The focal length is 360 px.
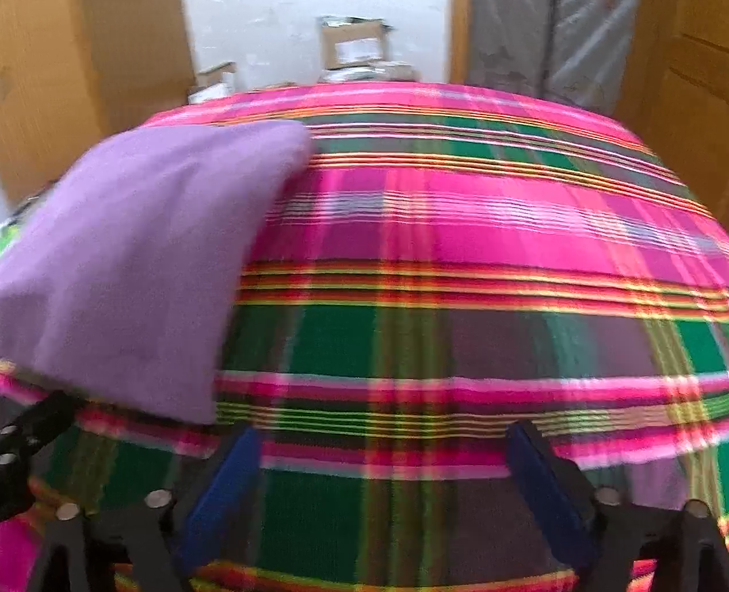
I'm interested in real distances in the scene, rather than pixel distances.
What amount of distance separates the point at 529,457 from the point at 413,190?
176 millimetres

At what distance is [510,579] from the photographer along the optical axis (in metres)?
0.077

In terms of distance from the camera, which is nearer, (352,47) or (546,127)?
(546,127)

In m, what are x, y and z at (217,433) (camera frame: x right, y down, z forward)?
(-0.057, 0.052, 0.121)

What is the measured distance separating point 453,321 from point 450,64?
120.6cm

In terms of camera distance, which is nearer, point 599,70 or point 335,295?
point 335,295

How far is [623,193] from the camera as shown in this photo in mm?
221

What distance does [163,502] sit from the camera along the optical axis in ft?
0.206

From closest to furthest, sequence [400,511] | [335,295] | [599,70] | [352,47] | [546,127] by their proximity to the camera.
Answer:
1. [400,511]
2. [335,295]
3. [546,127]
4. [352,47]
5. [599,70]

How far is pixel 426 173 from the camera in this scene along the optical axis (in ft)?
0.768

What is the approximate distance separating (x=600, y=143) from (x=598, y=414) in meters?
0.321

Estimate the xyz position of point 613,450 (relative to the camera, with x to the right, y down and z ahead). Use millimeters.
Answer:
(94, 57, 99)

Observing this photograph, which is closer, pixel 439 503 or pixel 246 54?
pixel 439 503

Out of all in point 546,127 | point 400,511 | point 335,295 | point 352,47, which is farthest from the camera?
point 352,47

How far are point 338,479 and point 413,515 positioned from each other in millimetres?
28

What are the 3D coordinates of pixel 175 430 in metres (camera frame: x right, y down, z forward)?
(-0.078, 0.053, 0.122)

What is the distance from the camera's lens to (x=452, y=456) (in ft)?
0.357

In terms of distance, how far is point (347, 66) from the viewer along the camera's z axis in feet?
3.204

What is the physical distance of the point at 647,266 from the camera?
0.164 meters

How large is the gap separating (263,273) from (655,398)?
19.8cm

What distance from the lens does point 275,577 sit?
0.083 m

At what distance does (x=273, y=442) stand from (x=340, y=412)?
27mm

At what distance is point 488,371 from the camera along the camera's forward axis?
13.0 cm
